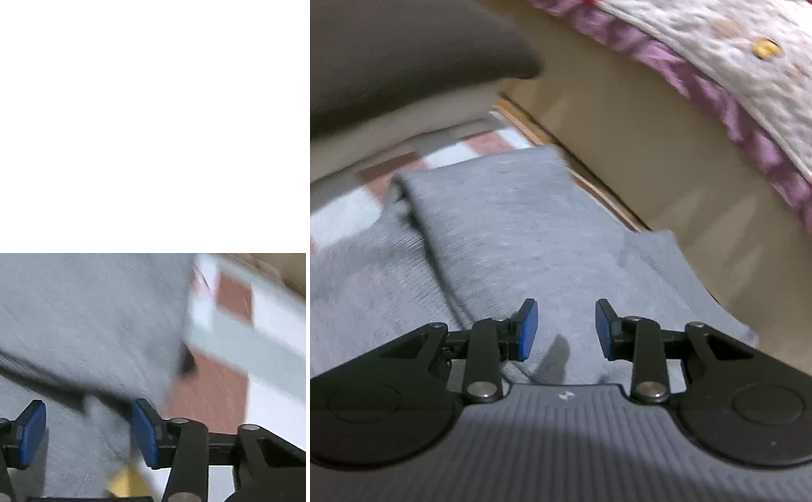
Q: Say the depth of the spot at (282, 337). Roughly is fine. Answer in a sentence.
A: The depth of the spot at (282, 337) is 326mm.
Q: Depth of the spot at (243, 363) from the viewer? Roughly is fine. Answer in a sentence.
A: The camera is separated from the spot at (243, 363) by 284mm.
Q: For the log: distance between the spot at (285, 351) and the spot at (232, 315)? Roughly is fine. Answer in a sentence.
A: The real-world distance between the spot at (285, 351) and the spot at (232, 315) is approximately 68mm.
Q: Report the depth value at the spot at (232, 315). Roughly is fine. Answer in a sentence.
A: The distance between the lens and the spot at (232, 315) is 315mm.
Q: Based on this photo, what's the distance between the spot at (282, 337) and the spot at (246, 315)? Roughly is fine. Answer in a sentence.
A: The distance of the spot at (282, 337) from the spot at (246, 315) is about 47mm.
Q: How far from the spot at (259, 333) is the spot at (243, 363)? Roughly is fine. Answer in a sentence.
A: Between the spot at (243, 363) and the spot at (259, 333), the distance is 51mm.
Q: How far back from the lens is the spot at (246, 315)? Roughly is fine. Answer in a sentence.
A: The spot at (246, 315) sits 324mm from the camera.
Q: Estimate depth: the spot at (259, 319). Roughly is fine. Answer in a sentence.
A: Along the camera's viewing axis, the spot at (259, 319) is 328mm out.
